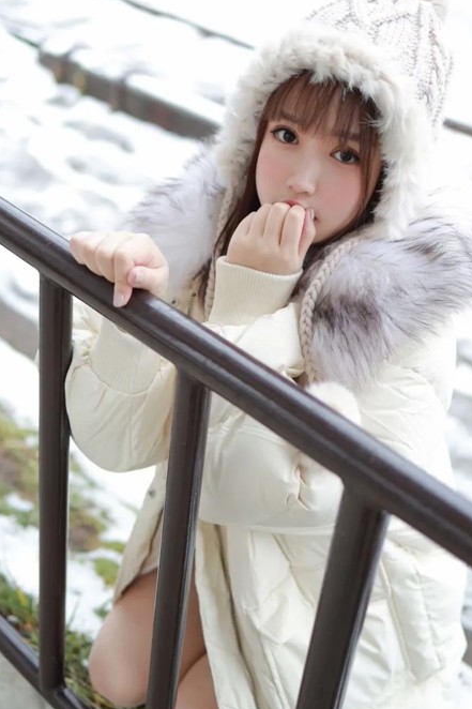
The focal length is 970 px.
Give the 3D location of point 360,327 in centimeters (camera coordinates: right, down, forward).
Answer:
(14, -3, 107)

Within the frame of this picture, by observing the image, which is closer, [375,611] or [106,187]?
[375,611]

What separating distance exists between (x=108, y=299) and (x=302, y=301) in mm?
353

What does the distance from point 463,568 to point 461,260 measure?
42 centimetres

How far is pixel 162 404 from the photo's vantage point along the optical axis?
108 centimetres

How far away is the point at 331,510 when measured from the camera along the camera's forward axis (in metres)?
1.02

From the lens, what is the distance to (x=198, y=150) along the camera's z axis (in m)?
1.40

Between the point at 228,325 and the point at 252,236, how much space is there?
0.35 feet

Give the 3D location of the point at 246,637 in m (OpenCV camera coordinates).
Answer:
(0.01, 0.33, 1.14)

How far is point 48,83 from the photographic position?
15.1 feet

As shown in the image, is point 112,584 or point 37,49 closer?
point 112,584

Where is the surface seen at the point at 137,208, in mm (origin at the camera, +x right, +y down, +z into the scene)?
(-134, -199, 1313)

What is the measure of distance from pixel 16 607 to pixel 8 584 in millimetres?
64

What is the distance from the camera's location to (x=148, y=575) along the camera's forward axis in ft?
4.43

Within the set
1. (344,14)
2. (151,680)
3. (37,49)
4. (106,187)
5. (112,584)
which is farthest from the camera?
(37,49)

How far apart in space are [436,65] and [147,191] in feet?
1.38

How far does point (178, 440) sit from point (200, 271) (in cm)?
49

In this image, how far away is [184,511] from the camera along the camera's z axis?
873mm

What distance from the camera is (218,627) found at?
3.79 feet

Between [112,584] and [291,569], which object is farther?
[112,584]

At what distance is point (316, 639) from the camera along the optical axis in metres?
0.80

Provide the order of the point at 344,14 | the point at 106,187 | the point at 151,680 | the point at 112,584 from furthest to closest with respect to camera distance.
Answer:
the point at 106,187 > the point at 112,584 > the point at 344,14 > the point at 151,680

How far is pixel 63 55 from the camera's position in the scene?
459 centimetres
